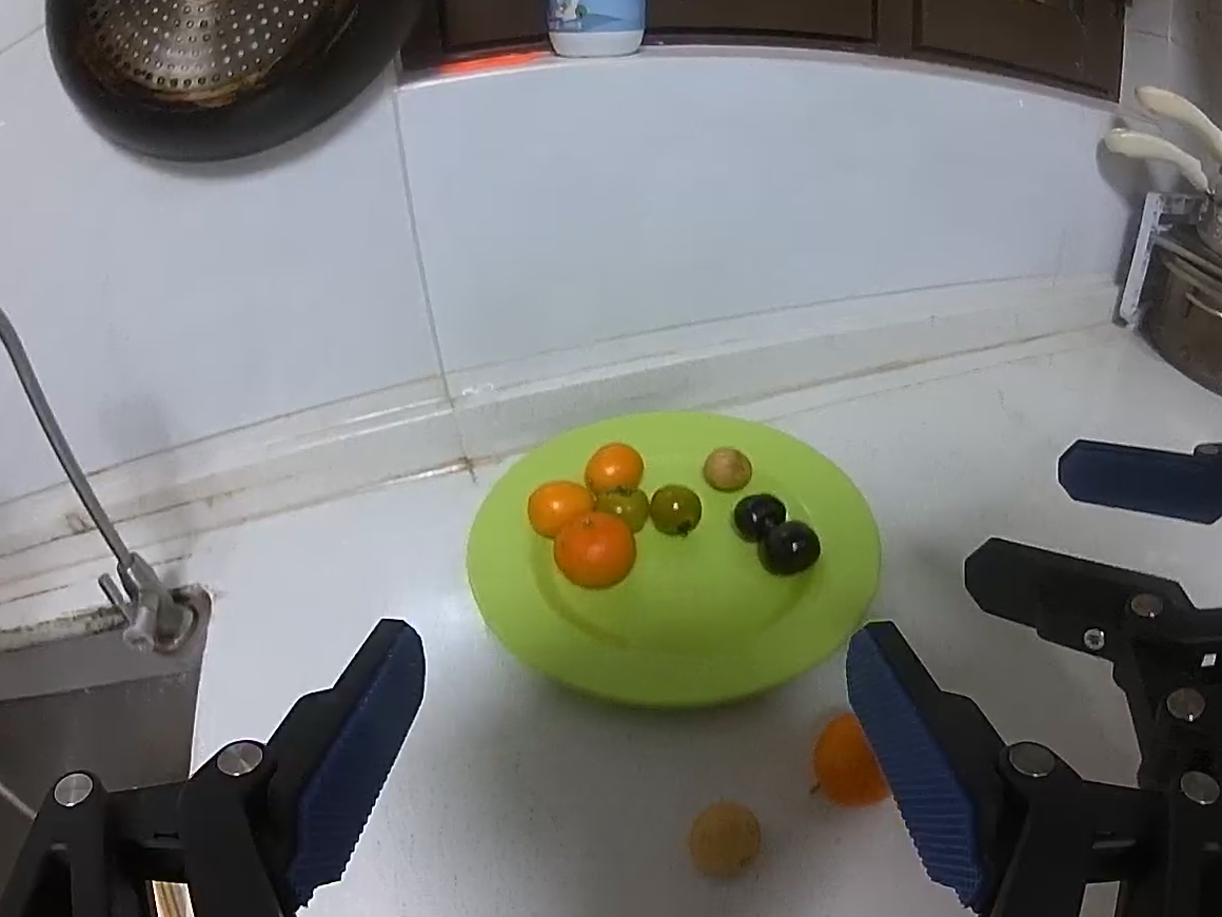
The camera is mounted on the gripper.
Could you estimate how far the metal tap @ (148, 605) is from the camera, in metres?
0.295 m
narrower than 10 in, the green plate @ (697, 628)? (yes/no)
Yes
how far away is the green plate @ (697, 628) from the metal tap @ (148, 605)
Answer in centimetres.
31.7 cm
